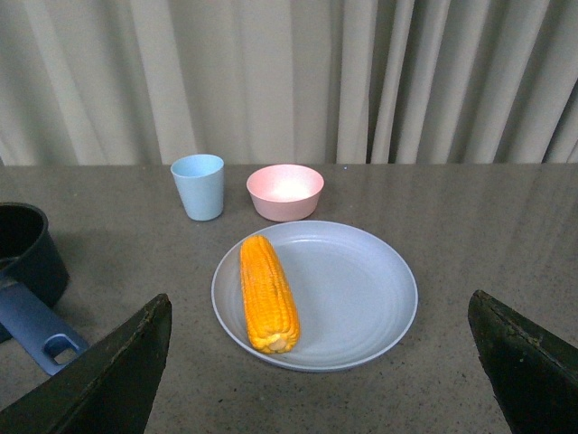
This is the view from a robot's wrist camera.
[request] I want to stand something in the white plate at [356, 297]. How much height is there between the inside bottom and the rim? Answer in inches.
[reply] Around 1 inch
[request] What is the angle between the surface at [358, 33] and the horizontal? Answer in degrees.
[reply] Around 87°
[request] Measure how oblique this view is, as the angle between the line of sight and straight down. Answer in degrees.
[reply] Around 57°
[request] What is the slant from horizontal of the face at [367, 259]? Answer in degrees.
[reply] Around 33°
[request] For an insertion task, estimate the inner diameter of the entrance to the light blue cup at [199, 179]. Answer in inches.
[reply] Around 3 inches
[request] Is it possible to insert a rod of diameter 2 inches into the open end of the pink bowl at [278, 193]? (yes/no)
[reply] Yes
